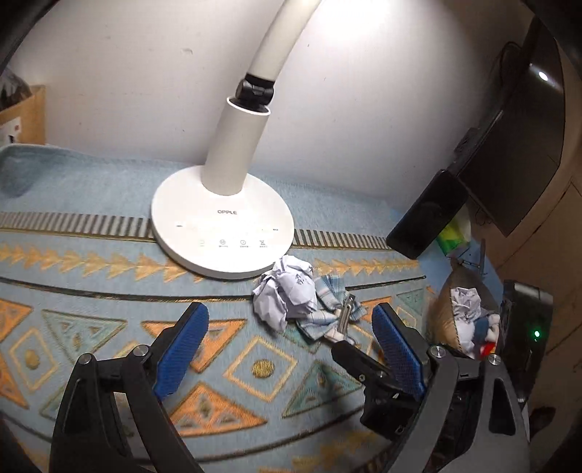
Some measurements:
Question: Am I right that the point at (462, 163) is closer to the camera than the point at (112, 151), or not? Return a boolean.
Answer: False

Question: Am I right that the point at (269, 135) is closer to the camera than the point at (401, 258), or not? Return a boolean.
Answer: True

Question: Am I right that the point at (407, 161) is closer to the camera than the point at (357, 302), or not? Return a boolean.
Answer: False

Question: Distance of the point at (172, 145) from the lens in cm?
Answer: About 23.1 centimeters

Question: Straight-line distance, the point at (172, 145) to the point at (269, 135) in cm?
Answer: About 12.5 centimeters

